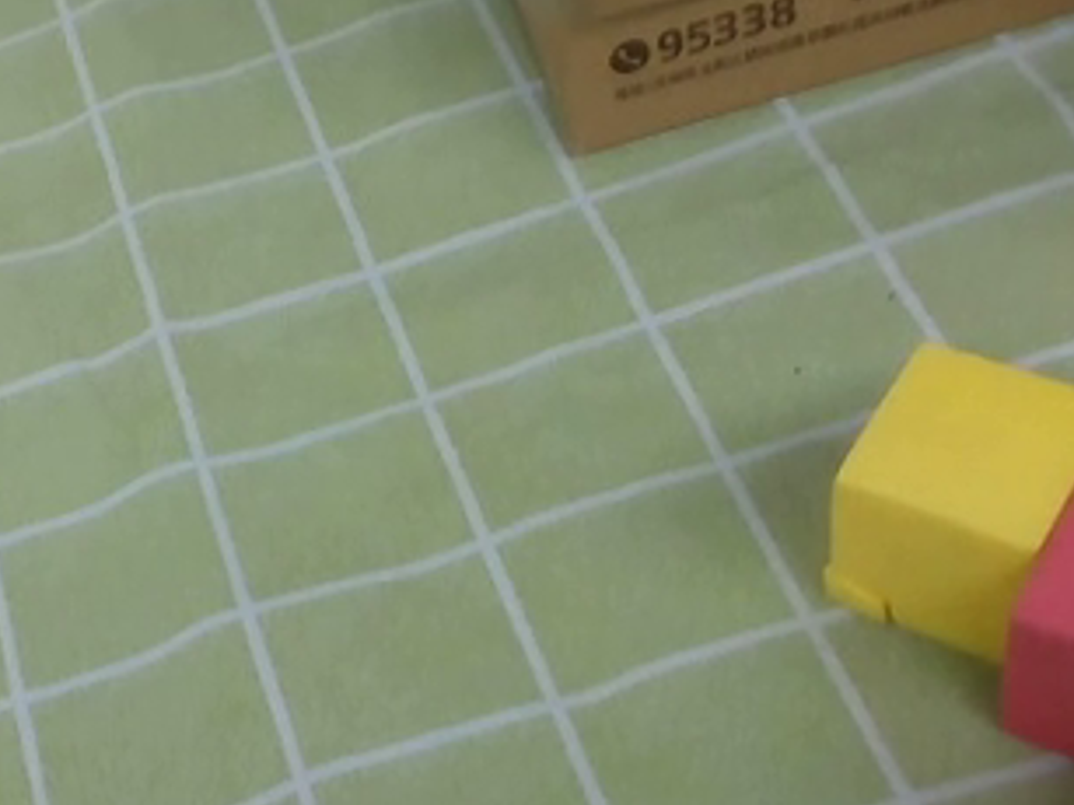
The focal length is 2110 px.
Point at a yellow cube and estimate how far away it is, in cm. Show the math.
Location: (956, 477)
Edges: (891, 621), (1021, 373)
Apparent size = √((1021 − 891)² + (621 − 373)²) = 280 px
Actual size ≈ 4.8 cm
Distance from the camera = focal length × actual size ÷ apparent size = 2110 × 4.8 ÷ 280 = 36.2 cm
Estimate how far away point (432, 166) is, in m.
0.475
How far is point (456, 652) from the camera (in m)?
0.393
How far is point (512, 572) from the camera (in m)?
0.402
